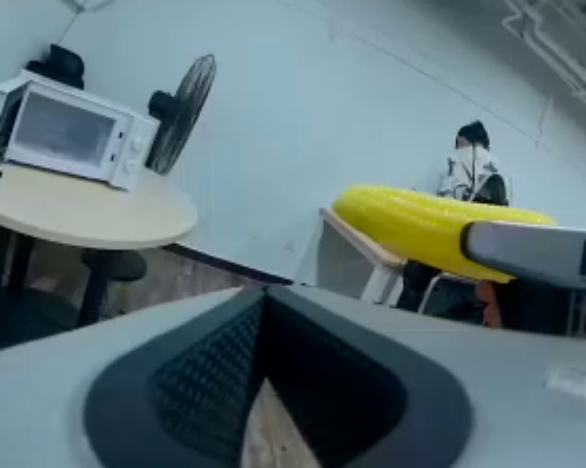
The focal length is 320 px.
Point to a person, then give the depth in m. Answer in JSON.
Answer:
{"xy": [475, 168], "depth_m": 1.373}

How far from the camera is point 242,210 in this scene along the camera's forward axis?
2434 mm

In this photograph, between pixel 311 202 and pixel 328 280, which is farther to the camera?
pixel 328 280

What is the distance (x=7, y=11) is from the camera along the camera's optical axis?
37.63 inches

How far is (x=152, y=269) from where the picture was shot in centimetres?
205.5

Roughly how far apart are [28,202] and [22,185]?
93mm

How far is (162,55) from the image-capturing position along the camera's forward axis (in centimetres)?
185.9

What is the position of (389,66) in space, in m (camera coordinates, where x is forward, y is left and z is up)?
(2.300, -0.828, 1.319)

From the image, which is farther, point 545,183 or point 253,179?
point 545,183

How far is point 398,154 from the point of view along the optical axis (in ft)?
8.45

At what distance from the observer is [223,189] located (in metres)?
2.34

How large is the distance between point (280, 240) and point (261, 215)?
0.27 metres

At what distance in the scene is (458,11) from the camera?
2.27 metres

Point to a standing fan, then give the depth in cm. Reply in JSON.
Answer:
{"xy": [181, 108], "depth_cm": 160.0}

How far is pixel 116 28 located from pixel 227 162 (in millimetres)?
1307

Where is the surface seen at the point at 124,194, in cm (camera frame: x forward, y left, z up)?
(96.5, 55.4, 11.0)

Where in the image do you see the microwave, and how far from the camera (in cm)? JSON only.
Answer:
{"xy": [70, 131], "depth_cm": 86.5}

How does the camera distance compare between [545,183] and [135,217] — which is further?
[545,183]

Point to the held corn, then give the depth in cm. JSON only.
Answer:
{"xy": [437, 223], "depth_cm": 20.4}

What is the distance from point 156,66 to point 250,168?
1.04 metres

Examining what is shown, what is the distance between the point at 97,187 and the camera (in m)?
0.89
